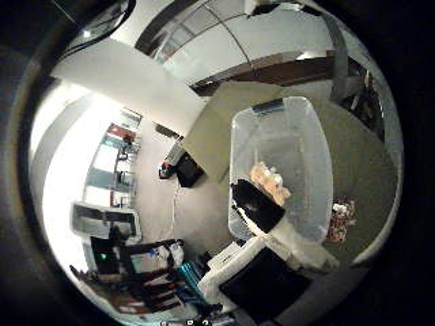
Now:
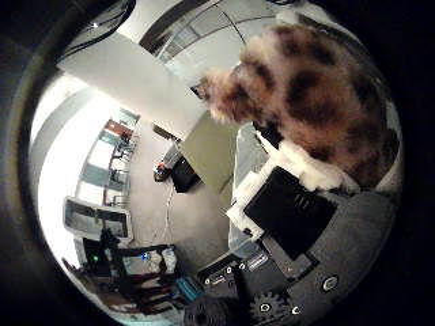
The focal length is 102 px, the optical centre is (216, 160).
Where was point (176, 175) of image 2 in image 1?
[180, 172]
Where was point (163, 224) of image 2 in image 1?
[171, 221]
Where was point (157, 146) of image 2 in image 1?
[160, 146]
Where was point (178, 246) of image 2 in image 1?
[185, 241]
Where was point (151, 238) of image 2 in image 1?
[159, 235]
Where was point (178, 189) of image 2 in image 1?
[183, 184]
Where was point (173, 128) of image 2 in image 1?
[174, 125]
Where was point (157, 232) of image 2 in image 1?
[164, 230]
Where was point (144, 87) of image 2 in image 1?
[144, 88]
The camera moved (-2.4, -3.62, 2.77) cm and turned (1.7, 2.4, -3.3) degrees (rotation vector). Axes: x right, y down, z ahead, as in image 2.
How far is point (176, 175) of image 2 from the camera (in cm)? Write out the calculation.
Same point in image 1: (180, 172)
Lens distortion: small
Corrected for the turn = (180, 172) rotated by (-1.7, -2.4, 3.3) degrees = (174, 173)
Parallax in x = 174 − 176 = -2 px, too small to triangulate
Depth by eye ≈ 146.6 cm
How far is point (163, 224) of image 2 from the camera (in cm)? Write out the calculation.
Same point in image 1: (171, 221)
Lens distortion: too large to triangulate
Depth by eye ≈ 138.8 cm
